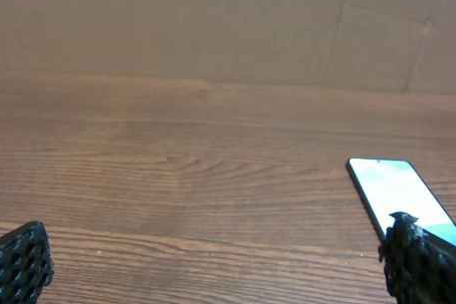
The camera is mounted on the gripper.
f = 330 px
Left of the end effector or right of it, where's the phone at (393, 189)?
right
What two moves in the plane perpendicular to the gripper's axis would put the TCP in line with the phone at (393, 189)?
right by 20.3 cm / down by 14.8 cm
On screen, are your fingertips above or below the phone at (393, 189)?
below
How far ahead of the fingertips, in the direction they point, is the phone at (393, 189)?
about 21.7 cm
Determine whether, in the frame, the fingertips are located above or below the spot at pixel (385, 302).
above
